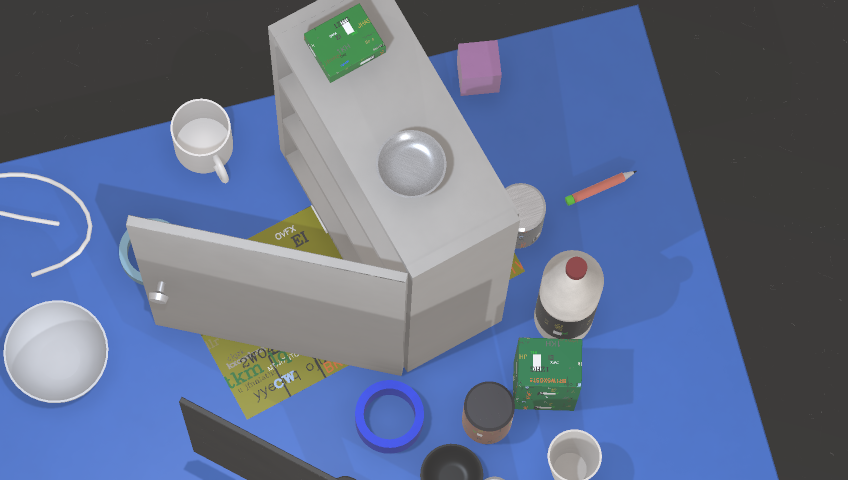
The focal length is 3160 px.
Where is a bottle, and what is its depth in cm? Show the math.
Pixel: (568, 295)
Edge pixels: (539, 289), (598, 302)
Size in pixels = √((598 − 539)² + (302 − 289)²) = 60 px
Real size ≈ 8.7 cm
Distance = focal length × real size ÷ size in pixels = 3160 × 8.7 ÷ 60 = 458.2 cm
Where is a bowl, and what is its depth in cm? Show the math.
Pixel: (56, 351)
Edge pixels: (56, 300), (56, 402)
Size in pixels = 402 − 300 = 102 px
Real size ≈ 15.0 cm
Distance = focal length × real size ÷ size in pixels = 3160 × 15.0 ÷ 102 = 464.7 cm
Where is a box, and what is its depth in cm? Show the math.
Pixel: (344, 43)
Edge pixels: (316, 58), (373, 26)
Size in pixels = √((373 − 316)² + (58 − 26)²) = 65 px
Real size ≈ 8.8 cm
Distance = focal length × real size ÷ size in pixels = 3160 × 8.8 ÷ 65 = 427.8 cm
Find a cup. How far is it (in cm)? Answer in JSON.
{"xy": [574, 455], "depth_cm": 467.1}
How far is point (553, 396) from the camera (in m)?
4.591
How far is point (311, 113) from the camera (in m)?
4.375
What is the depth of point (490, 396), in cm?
458.3
